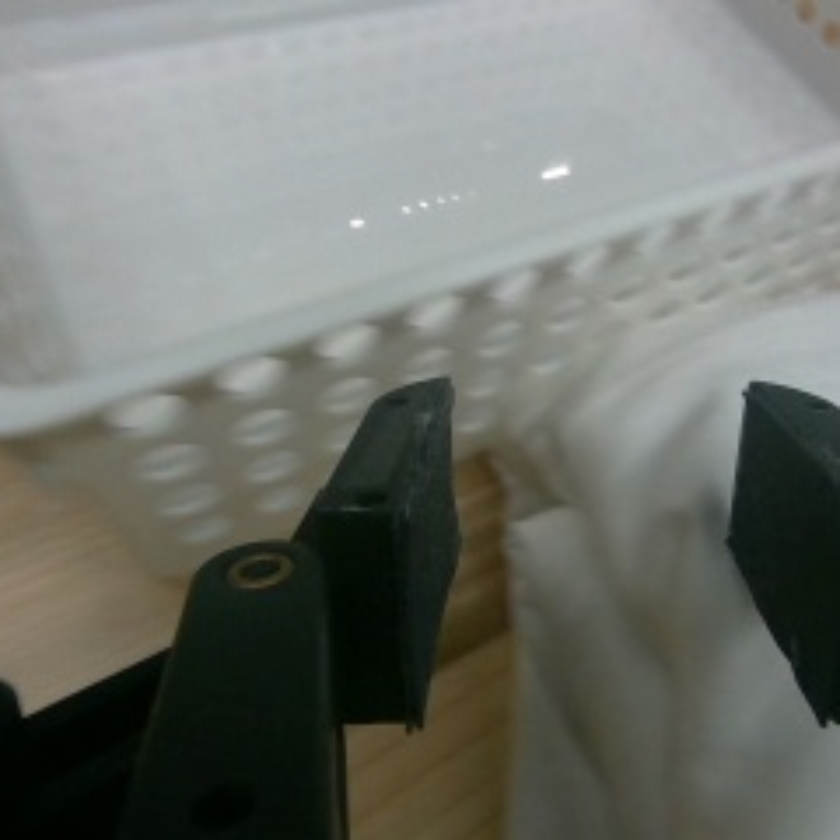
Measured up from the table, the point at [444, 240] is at 0 mm.
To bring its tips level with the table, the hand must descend 67 mm.
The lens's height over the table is 165 mm.
